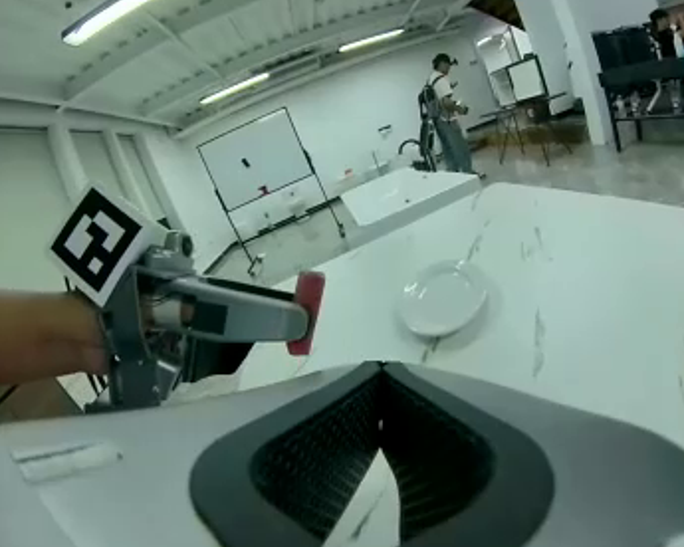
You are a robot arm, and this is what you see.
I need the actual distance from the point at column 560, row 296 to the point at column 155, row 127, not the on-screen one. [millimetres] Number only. 5958
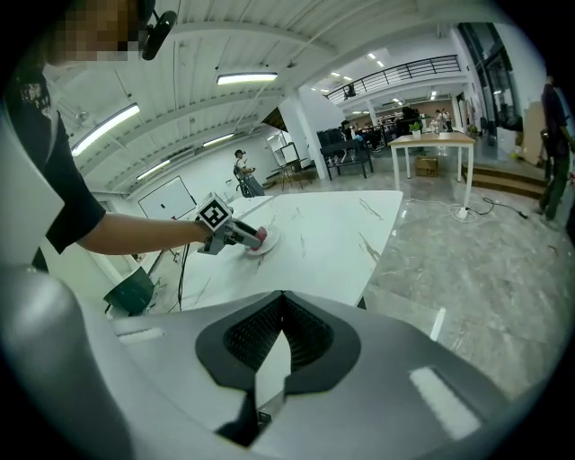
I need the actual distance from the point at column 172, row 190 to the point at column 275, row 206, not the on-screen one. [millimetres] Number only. 3453
